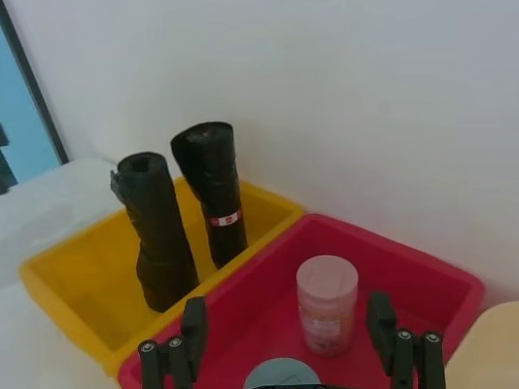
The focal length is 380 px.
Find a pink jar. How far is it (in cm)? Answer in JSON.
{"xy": [328, 302], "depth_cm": 29.6}
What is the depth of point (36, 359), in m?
0.37
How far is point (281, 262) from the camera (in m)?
0.38
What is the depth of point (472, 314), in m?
0.28
